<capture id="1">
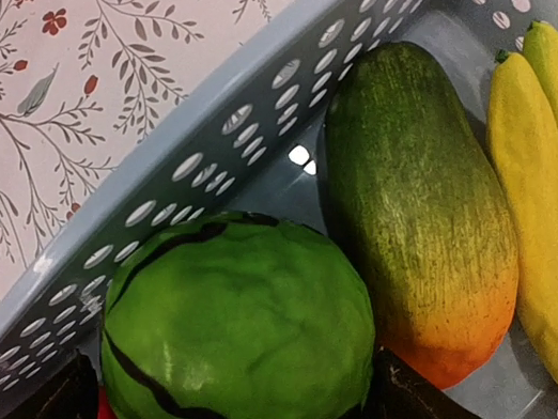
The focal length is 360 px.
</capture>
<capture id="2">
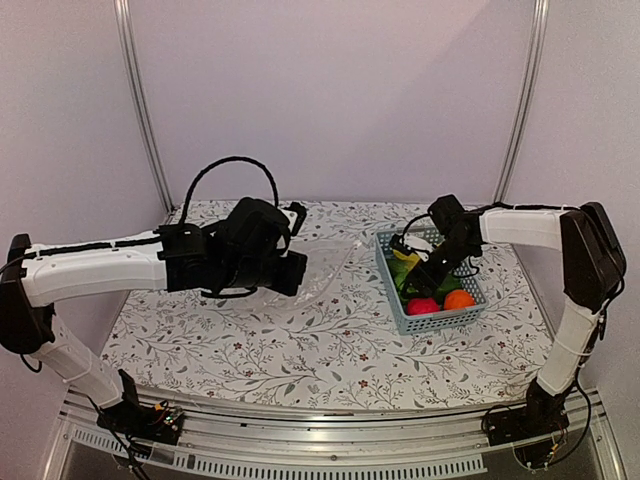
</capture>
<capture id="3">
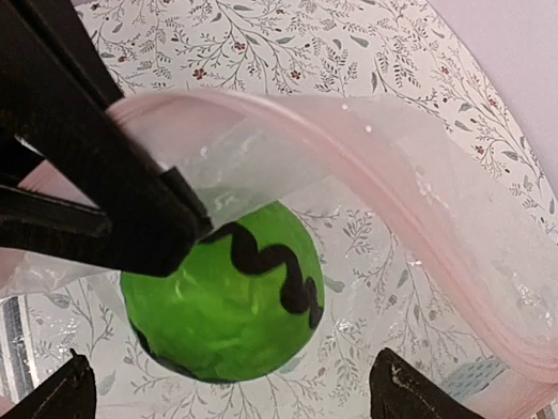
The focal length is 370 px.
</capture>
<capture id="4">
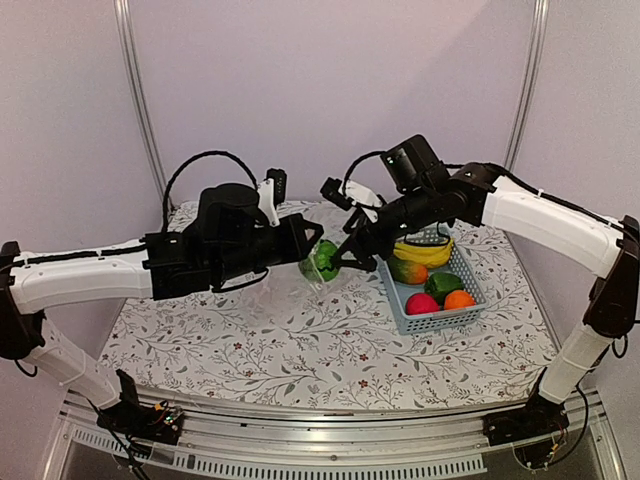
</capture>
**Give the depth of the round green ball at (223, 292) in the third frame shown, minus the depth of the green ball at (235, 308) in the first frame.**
51 millimetres

